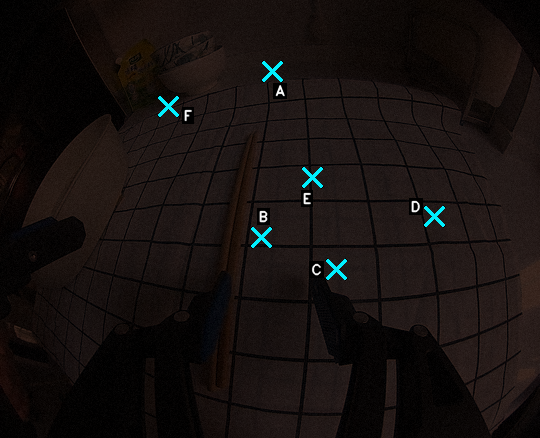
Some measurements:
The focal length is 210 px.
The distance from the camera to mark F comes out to 33.0 centimetres.
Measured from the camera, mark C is 13.2 centimetres away.
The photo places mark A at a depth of 31.2 centimetres.
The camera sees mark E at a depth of 17.0 centimetres.
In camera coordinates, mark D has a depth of 13.1 centimetres.
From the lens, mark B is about 15.2 centimetres away.
